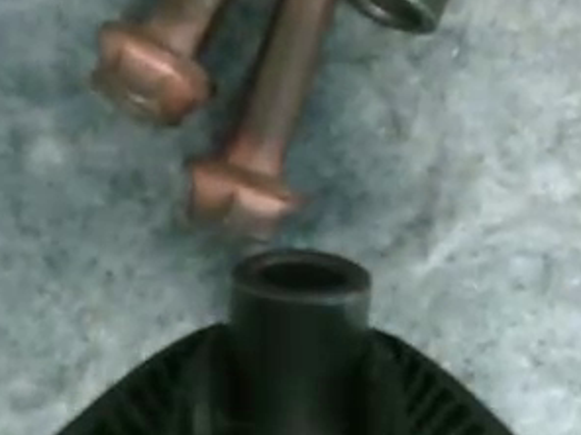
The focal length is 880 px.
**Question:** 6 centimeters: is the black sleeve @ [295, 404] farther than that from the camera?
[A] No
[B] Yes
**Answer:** [B]

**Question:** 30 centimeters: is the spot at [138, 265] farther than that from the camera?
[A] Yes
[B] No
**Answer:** [B]

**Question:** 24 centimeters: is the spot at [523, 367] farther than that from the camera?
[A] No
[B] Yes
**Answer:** [A]

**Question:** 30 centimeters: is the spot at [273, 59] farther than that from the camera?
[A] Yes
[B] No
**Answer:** [B]

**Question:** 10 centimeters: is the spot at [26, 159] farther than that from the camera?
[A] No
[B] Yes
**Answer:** [B]

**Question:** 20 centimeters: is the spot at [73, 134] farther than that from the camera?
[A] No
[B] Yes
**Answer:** [A]

